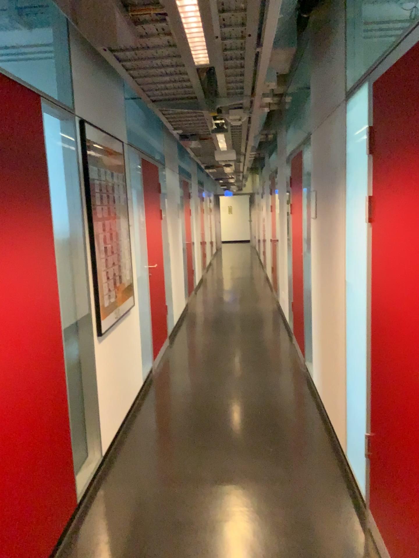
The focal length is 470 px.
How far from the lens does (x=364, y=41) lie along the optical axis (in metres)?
2.57

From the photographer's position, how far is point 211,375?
14.7 feet

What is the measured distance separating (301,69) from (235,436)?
256 cm

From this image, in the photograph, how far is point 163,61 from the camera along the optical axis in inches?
87.2

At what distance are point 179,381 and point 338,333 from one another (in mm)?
1853

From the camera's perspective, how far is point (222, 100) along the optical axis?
9.83 feet

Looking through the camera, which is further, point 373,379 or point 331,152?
point 331,152

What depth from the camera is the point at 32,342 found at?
78.6 inches

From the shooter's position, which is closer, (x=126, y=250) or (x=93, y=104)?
(x=93, y=104)

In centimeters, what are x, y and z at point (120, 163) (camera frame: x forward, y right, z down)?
(352, -67, -83)

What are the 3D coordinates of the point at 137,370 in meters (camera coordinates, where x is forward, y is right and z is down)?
(4.09, -0.62, 0.86)

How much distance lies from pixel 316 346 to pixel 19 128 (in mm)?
2649

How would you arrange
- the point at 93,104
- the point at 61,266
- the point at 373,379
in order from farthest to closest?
the point at 93,104 > the point at 61,266 > the point at 373,379

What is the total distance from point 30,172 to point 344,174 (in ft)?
5.42

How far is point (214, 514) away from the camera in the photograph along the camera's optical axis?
2447mm

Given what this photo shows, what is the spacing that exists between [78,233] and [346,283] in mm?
1519

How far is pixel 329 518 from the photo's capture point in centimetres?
238

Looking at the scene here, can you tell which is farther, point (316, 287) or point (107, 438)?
point (316, 287)

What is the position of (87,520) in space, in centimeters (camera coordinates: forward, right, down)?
(244, -64, 130)

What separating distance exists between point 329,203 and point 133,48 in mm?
1637

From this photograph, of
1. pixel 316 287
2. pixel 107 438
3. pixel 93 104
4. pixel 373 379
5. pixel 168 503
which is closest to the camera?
pixel 373 379

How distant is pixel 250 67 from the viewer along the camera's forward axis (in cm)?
241

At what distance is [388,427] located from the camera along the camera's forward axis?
6.18 ft
